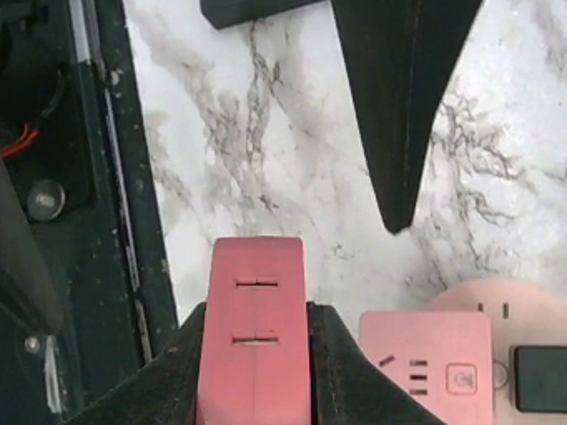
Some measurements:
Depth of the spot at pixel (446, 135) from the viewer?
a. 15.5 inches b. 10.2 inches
a. 15.5 inches
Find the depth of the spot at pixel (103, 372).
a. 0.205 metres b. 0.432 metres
b. 0.432 metres
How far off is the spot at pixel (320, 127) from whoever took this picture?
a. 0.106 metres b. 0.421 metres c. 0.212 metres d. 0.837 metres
b. 0.421 metres
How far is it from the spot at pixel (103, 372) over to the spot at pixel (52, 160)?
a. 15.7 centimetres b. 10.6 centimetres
a. 15.7 centimetres
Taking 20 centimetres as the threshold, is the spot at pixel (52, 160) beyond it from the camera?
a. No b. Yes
b. Yes
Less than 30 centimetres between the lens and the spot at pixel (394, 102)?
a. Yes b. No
a. Yes
